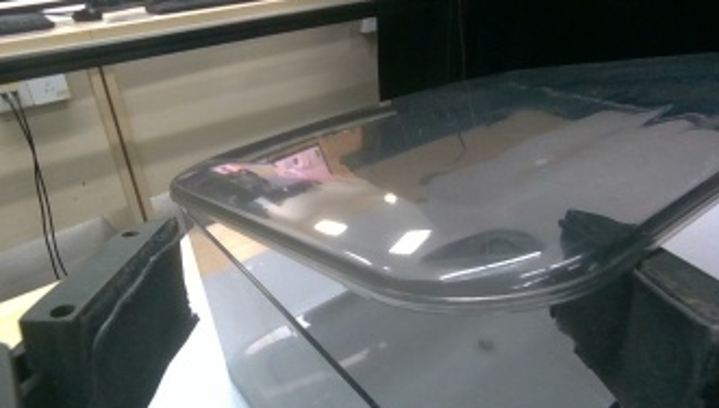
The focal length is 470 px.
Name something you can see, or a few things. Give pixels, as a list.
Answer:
- clear box [513,278]

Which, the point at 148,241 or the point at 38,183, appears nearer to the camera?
the point at 148,241

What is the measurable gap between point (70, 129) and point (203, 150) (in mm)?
386

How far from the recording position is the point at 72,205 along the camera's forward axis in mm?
1220

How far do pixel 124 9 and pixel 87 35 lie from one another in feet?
1.214

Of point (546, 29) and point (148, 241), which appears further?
point (546, 29)

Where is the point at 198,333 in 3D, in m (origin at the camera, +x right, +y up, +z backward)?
(-0.090, -0.072, -0.256)

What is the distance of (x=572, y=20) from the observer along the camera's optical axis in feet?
3.934

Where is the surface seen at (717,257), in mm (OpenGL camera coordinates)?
(218, -33, -304)

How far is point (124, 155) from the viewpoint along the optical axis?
128.0cm

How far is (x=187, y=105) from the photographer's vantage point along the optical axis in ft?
4.475

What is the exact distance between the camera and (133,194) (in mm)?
1334

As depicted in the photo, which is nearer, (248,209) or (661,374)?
(661,374)

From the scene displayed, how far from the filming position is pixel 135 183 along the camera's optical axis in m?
1.325

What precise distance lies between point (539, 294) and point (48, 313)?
0.074 m

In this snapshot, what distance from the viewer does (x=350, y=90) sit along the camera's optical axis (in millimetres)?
1721

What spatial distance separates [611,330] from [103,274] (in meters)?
0.086

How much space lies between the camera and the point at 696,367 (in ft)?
0.218
